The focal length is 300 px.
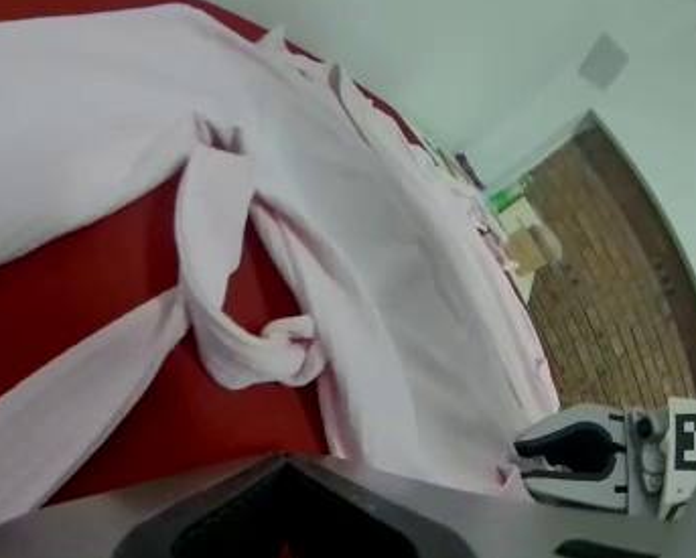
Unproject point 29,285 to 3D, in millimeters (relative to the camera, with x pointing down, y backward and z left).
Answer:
(0, -61, 92)

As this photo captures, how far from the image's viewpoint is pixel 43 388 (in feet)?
0.168

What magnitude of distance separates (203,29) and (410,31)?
597 millimetres

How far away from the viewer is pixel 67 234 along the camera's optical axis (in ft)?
0.253

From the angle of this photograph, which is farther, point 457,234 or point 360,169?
point 457,234

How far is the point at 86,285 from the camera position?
0.075 m

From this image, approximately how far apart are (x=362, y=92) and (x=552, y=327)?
57.76 inches

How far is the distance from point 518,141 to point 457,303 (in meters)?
1.386

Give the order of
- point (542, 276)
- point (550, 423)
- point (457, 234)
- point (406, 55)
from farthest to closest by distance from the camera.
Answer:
point (542, 276), point (406, 55), point (457, 234), point (550, 423)

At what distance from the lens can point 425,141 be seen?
0.859 metres

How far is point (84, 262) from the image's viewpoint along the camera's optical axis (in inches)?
3.04

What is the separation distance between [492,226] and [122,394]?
81.3 cm

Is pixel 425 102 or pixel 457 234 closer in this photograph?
pixel 457 234

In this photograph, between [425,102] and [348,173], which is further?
[425,102]

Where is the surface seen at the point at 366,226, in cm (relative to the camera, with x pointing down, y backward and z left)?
(-4.2, -24.7, -1.5)

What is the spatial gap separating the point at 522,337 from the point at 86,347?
0.507 meters

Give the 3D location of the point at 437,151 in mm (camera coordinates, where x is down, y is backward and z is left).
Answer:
(-386, -921, -277)

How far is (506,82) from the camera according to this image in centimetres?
99.6

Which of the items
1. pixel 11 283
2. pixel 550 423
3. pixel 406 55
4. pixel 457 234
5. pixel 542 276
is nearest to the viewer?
pixel 11 283

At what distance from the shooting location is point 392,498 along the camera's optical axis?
0.243ft

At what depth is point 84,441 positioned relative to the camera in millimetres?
53

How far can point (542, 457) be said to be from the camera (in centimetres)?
23.0

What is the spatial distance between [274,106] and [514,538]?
279 millimetres
